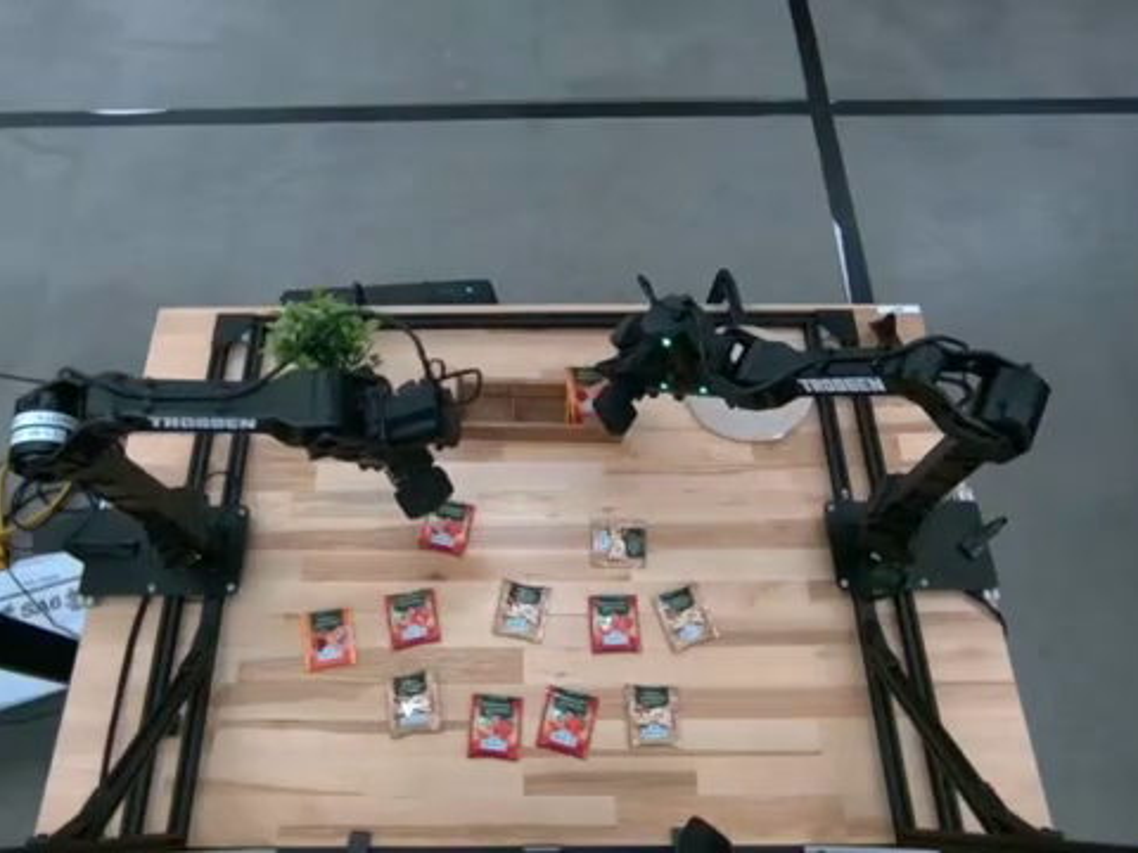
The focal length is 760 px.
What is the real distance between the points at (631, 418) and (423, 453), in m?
0.27
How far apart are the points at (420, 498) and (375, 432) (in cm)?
14.9
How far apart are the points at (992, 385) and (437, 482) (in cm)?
56.6
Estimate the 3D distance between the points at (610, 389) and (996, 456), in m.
0.42
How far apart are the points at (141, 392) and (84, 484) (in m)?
0.16
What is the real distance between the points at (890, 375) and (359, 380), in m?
0.51
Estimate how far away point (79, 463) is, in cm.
66.9
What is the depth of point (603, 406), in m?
0.94
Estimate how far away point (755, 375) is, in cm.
82.6
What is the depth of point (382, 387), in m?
0.77
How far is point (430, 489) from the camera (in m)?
0.86
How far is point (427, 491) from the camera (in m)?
0.86
